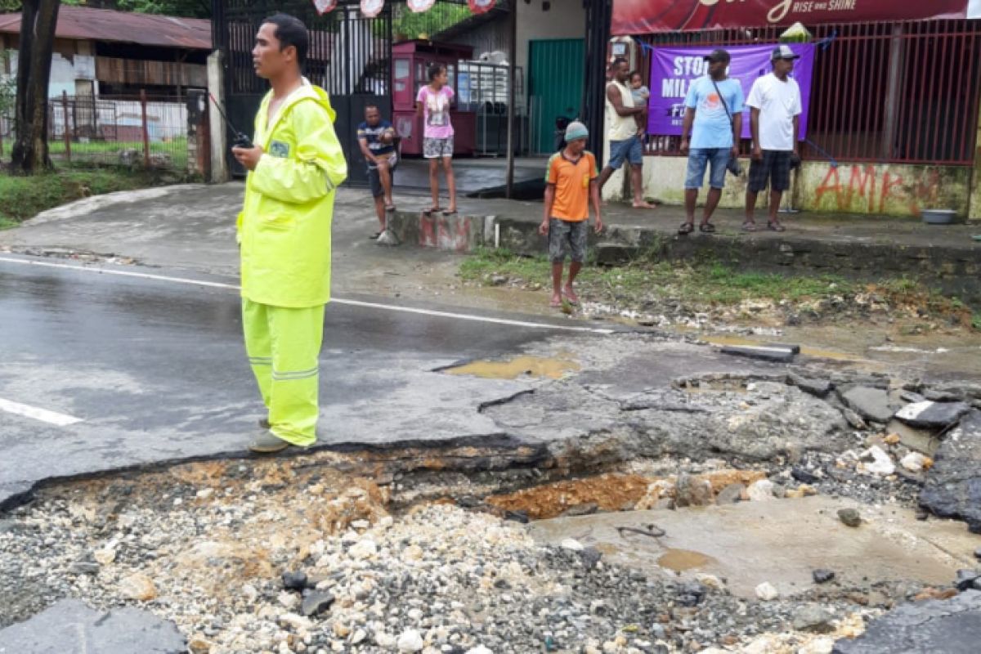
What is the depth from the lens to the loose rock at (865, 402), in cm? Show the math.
Edges: (846, 388), (892, 419)
True span across the line of sight: about 29.6 cm
Span in pixels = sqrt((892 - 846)^2 + (419 - 388)^2) = 55 px
Focal length: about 930 px
Depth = focal length * true span / span in pixels = 930 * 29.6 / 55 = 500.5 cm
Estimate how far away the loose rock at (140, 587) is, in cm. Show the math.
Edges: (119, 588), (156, 588)
True span across the line of sight: about 11.7 cm
Span in pixels = 156 - 119 = 37 px
Depth = focal length * true span / span in pixels = 930 * 11.7 / 37 = 294.1 cm
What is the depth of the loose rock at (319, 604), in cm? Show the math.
Edges: (301, 601), (334, 601)
True span across the line of sight: about 10.4 cm
Span in pixels = 334 - 301 = 33 px
Depth = focal length * true span / span in pixels = 930 * 10.4 / 33 = 293.1 cm
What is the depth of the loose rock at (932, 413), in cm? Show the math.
Edges: (896, 412), (964, 415)
True span across the line of sight: about 35.0 cm
Span in pixels = sqrt((964 - 896)^2 + (415 - 412)^2) = 68 px
Depth = focal length * true span / span in pixels = 930 * 35.0 / 68 = 478.7 cm
